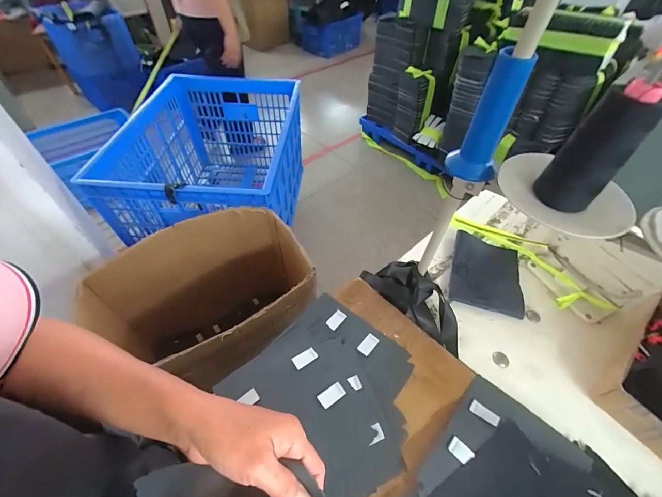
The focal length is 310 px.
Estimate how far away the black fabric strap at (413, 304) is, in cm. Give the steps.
Endpoints: (360, 274), (458, 356)
Actual span: about 22.5 cm
Span in the image = sqrt((458 - 360)^2 + (356 - 274)^2) = 128 px
Distance = focal length * actual span / span in the image = 310 * 22.5 / 128 = 54.5 cm
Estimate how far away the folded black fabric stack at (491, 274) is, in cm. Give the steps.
Endpoints: (448, 284), (525, 305)
Actual span: about 15.3 cm
Span in the image = sqrt((525 - 448)^2 + (305 - 284)^2) = 80 px
Distance = focal length * actual span / span in the image = 310 * 15.3 / 80 = 59.3 cm
